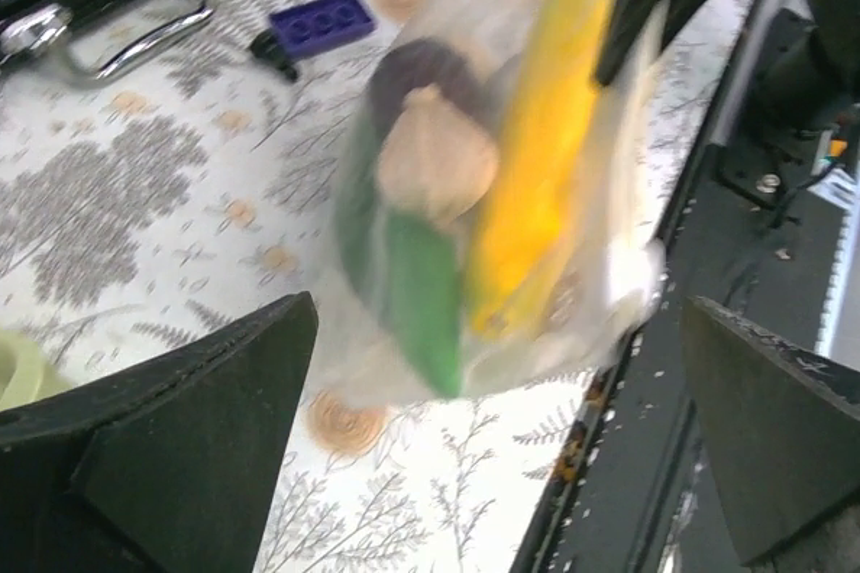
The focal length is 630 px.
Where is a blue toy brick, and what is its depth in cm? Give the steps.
Position in the image: (323, 23)
Edges: (277, 40), (367, 10)
Size in pixels = sqrt((367 - 277)**2 + (40 - 10)**2) = 95 px
Physical size ~ 6.5 cm
Depth = focal length * physical size / size in pixels = 630 * 6.5 / 95 = 43.1 cm
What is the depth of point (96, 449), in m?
0.070
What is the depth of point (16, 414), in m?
0.079
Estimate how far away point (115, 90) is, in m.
0.367
